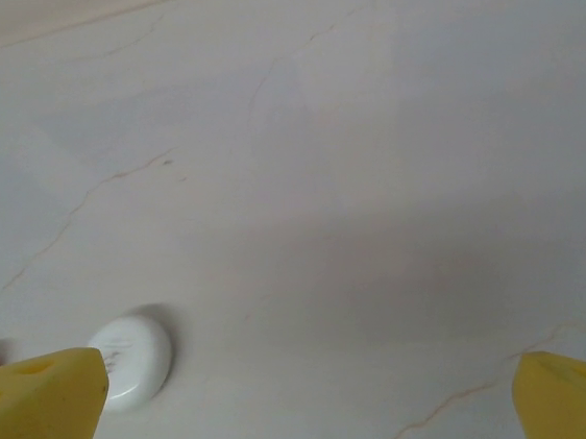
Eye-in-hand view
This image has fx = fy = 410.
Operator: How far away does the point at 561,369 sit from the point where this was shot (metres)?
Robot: 0.078
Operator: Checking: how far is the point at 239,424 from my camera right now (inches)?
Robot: 7.8
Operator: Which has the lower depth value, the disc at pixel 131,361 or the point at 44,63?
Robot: disc at pixel 131,361
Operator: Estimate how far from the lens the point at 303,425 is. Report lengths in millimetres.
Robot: 189
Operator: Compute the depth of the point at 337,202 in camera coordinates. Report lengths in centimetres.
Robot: 24.6
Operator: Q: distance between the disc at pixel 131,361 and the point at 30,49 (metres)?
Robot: 0.419
